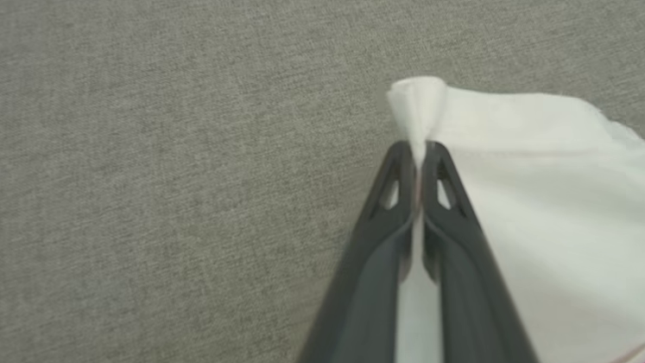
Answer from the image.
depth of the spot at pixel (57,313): 15.5 cm.
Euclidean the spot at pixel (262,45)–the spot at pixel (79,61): 7.2 cm.
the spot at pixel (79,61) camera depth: 18.3 cm.
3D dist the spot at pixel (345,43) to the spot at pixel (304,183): 6.4 cm.
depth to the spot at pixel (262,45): 18.0 cm.
